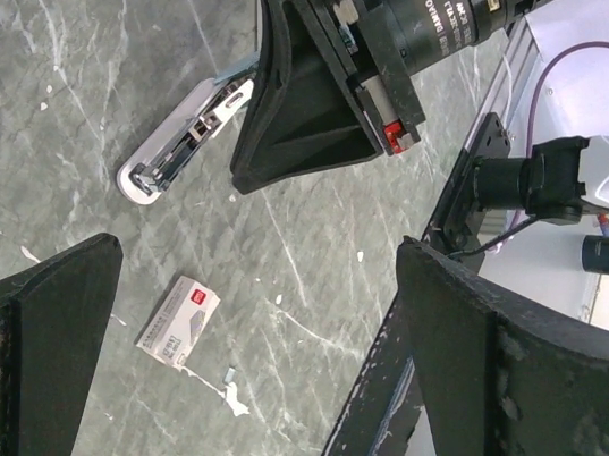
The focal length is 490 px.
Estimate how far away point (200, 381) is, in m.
0.350
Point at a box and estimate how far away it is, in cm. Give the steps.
Location: (171, 334)
Edge pixels: (157, 358), (200, 283)
Apparent size = √((200 - 157)² + (358 - 283)²) = 86 px
True size ≈ 5.4 cm
Distance = focal length × true size / apparent size = 490 × 5.4 / 86 = 30.8 cm
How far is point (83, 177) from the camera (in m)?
0.296
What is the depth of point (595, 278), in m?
0.942
